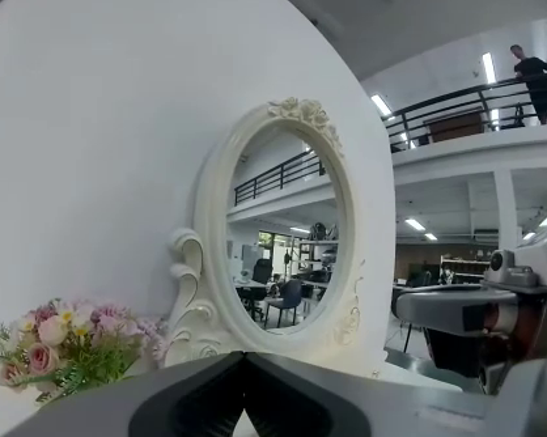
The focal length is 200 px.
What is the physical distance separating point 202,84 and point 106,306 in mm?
511

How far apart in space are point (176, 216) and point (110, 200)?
0.124 metres

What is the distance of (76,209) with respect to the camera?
0.793 feet

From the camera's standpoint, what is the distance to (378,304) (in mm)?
818

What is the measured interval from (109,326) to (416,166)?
136.55 inches

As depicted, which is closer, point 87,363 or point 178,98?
point 87,363

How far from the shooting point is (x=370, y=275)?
0.767 meters

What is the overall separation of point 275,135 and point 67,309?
1.830 feet

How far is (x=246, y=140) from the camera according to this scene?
1.357ft

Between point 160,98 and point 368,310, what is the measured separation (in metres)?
0.941

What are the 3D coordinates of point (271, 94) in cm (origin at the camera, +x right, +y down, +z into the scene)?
(0.3, -36.8, 56.5)

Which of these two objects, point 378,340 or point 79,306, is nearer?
point 79,306

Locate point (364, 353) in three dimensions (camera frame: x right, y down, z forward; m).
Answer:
(0.335, 0.448, 0.566)

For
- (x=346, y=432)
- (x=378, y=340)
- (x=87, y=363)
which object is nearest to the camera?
(x=346, y=432)

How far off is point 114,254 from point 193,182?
205 mm

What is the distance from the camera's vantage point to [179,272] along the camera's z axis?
0.296 meters

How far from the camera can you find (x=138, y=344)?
7.68 inches

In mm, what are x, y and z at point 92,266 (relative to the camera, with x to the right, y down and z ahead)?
(-303, 67, 243)

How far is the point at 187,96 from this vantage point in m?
0.404

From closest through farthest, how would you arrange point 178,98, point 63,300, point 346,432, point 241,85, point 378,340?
point 346,432
point 63,300
point 178,98
point 241,85
point 378,340

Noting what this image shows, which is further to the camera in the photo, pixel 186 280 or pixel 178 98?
pixel 178 98

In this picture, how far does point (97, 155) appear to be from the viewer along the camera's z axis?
27.6cm

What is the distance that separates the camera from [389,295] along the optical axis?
0.937 meters
